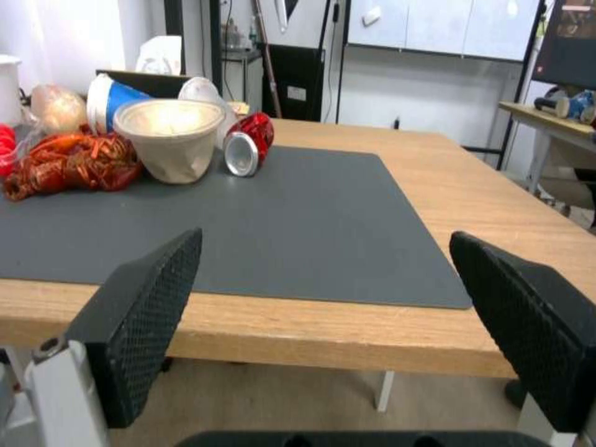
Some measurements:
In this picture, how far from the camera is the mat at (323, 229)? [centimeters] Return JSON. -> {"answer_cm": 36.7}
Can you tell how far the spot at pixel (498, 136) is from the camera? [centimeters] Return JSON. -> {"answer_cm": 298.7}
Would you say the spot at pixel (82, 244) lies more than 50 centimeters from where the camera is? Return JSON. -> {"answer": false}
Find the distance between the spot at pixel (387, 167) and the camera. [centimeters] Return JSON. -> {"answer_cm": 57.6}
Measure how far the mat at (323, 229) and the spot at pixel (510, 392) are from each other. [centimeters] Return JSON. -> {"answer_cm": 124.5}
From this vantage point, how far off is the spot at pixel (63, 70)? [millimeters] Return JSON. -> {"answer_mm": 779}
